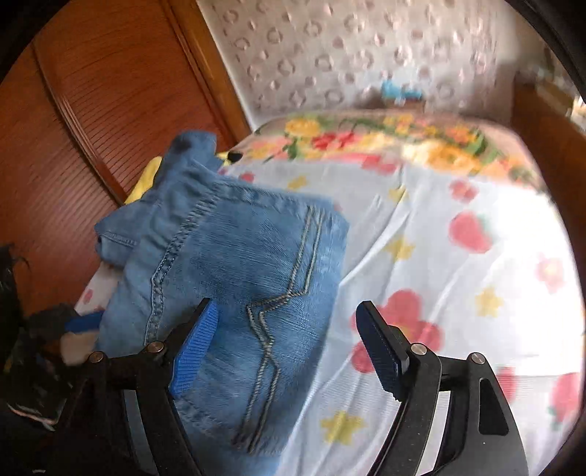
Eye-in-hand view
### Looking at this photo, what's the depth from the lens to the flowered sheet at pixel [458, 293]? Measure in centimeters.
14.0 centimeters

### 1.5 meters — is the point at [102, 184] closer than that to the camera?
Yes

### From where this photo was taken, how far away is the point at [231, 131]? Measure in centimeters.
116.9 centimeters

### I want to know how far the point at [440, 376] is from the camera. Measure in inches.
2.1 inches

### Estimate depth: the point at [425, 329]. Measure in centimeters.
13.5 centimeters

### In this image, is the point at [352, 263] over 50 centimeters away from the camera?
No

